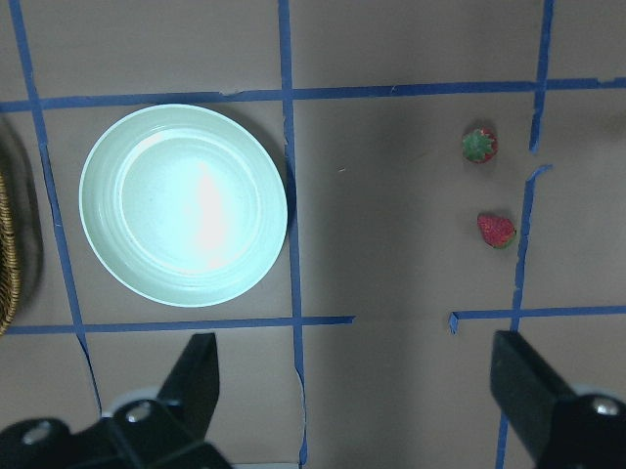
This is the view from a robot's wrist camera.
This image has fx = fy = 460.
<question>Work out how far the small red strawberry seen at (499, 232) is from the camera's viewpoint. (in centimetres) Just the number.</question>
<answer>44.8</answer>
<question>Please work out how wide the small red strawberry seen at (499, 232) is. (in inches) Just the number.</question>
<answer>1.3</answer>
